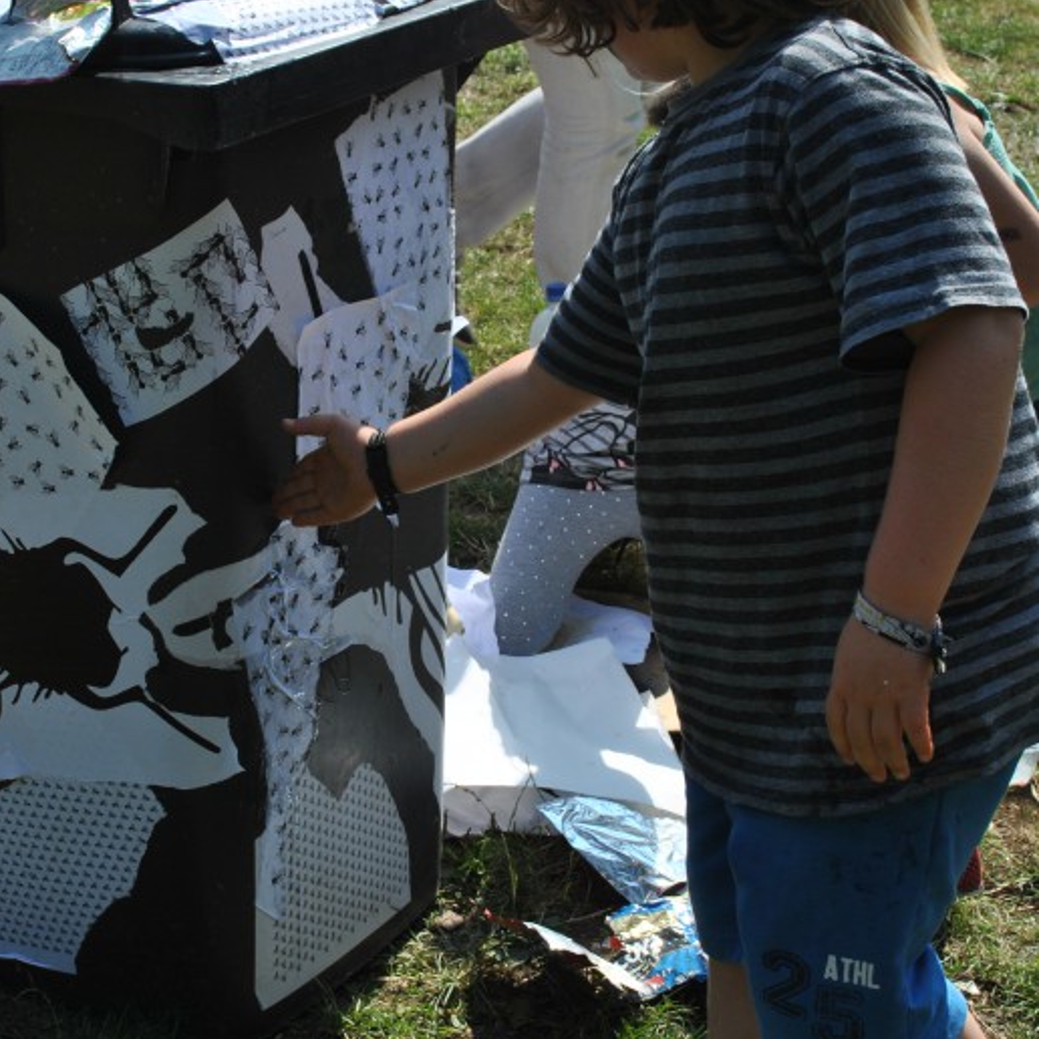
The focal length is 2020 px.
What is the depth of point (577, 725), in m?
2.906
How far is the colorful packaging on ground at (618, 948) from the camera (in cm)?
249.0
